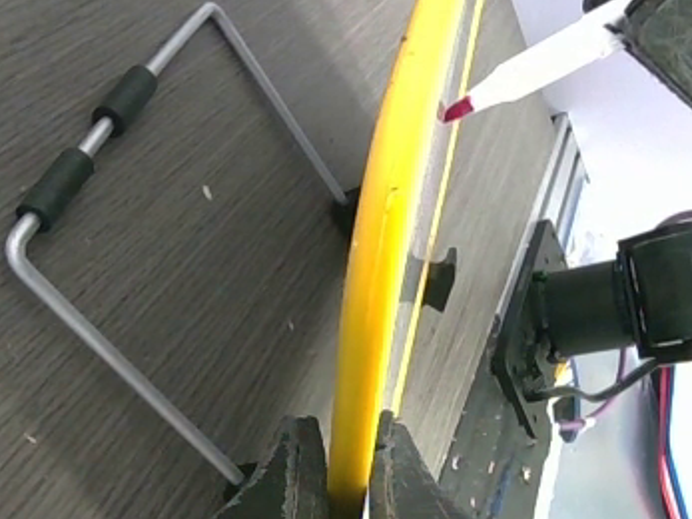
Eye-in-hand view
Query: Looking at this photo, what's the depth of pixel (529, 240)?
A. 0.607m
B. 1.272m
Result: A
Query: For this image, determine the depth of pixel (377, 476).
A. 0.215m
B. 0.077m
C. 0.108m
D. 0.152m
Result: C
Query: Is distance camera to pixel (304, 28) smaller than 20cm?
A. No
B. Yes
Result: A
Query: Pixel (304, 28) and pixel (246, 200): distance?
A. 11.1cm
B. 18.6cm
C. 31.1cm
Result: A
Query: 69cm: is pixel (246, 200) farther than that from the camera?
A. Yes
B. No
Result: B
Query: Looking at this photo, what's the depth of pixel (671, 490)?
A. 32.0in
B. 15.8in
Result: A
